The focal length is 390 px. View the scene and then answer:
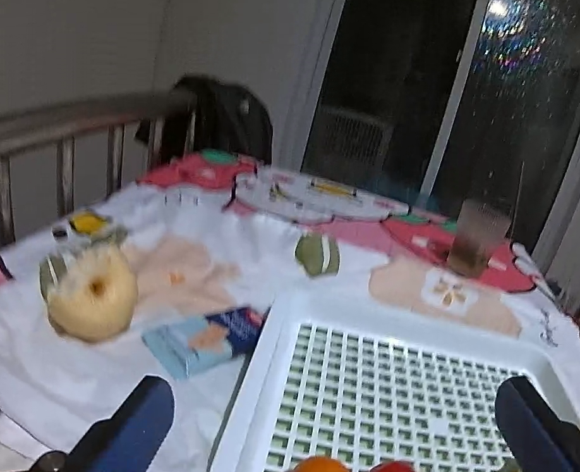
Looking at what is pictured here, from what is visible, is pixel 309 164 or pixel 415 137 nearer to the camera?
pixel 415 137

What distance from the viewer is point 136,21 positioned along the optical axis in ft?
5.959

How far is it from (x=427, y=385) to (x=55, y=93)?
1.898m

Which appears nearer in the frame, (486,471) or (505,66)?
(486,471)

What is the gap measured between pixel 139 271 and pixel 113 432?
1.117ft

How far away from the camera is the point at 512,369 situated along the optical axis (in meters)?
0.361

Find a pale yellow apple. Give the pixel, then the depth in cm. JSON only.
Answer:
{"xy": [92, 296], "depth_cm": 28.5}

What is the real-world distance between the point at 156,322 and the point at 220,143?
0.672 metres

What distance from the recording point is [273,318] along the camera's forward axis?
0.337 metres

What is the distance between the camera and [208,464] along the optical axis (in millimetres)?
204

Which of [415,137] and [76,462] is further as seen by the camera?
[415,137]

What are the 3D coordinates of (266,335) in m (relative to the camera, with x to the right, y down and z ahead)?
(-0.020, 0.081, 0.312)

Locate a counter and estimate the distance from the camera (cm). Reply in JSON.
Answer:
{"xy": [23, 369], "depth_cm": 23.6}

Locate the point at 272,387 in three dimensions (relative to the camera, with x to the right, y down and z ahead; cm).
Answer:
(-1.5, 11.6, 28.5)

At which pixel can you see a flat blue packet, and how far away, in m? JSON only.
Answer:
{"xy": [206, 340], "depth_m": 0.313}

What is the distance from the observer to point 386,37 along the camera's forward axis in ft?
6.167

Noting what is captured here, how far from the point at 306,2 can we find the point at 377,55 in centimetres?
49.1

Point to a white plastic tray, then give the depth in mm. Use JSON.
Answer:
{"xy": [251, 369], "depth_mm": 274}

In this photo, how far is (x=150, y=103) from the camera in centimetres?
71.3

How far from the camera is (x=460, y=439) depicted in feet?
0.862

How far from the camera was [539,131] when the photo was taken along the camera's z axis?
1.721 meters
